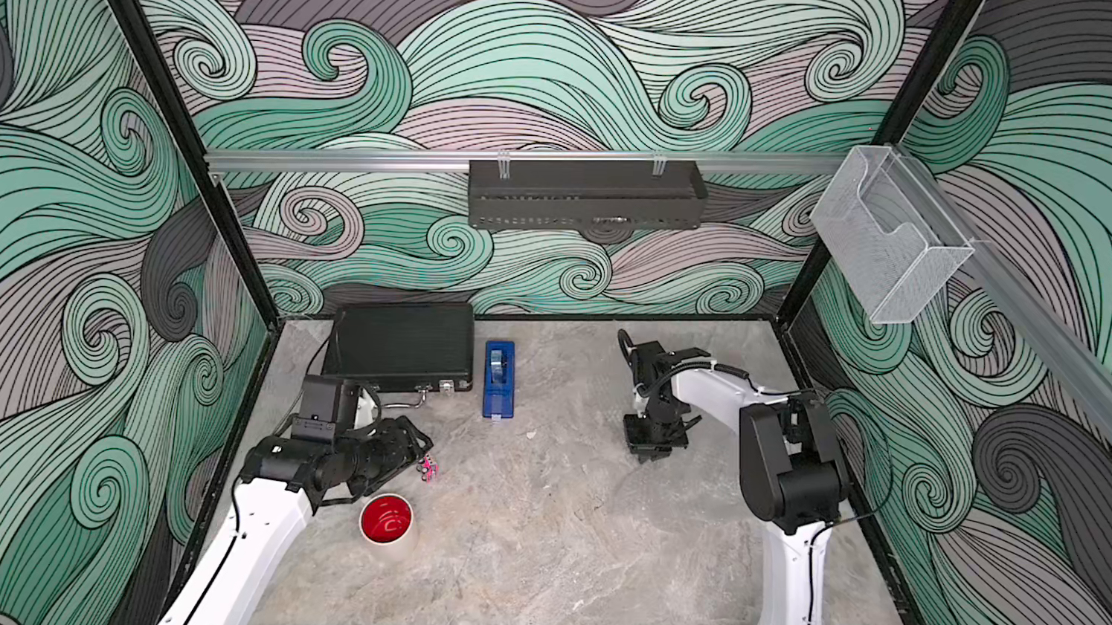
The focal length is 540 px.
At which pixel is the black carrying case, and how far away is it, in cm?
(364, 351), 110.1 cm
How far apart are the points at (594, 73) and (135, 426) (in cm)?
91.0
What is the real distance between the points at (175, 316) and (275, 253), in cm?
28.7
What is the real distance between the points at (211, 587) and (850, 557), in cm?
93.4
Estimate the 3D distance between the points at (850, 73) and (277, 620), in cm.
124.7
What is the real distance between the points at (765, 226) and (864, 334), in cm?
28.1
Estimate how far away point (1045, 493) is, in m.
0.68
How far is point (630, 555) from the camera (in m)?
0.88
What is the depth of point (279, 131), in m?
0.96
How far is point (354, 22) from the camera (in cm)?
81.4
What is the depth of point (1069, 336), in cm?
64.2
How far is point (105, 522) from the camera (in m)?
0.77
